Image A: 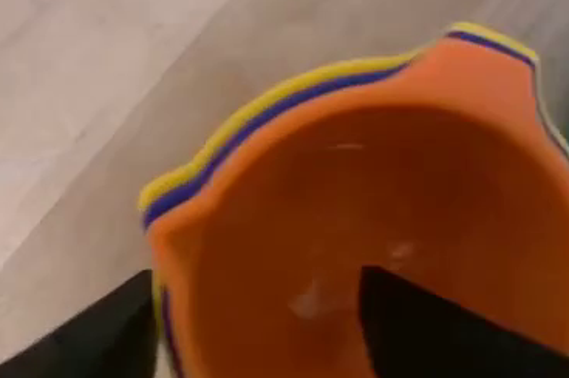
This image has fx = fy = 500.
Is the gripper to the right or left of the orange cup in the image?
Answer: Left.
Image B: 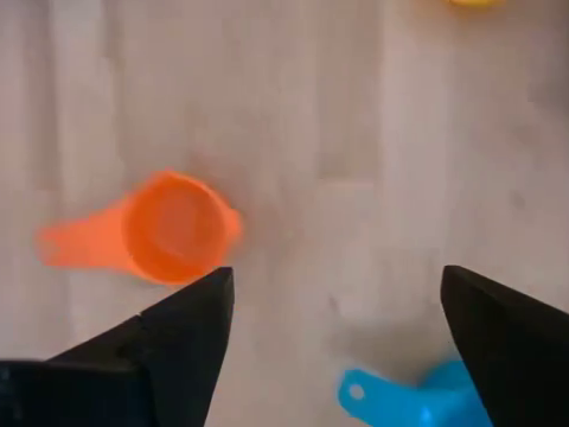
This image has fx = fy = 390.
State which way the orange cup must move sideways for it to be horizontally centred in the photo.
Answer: Right.
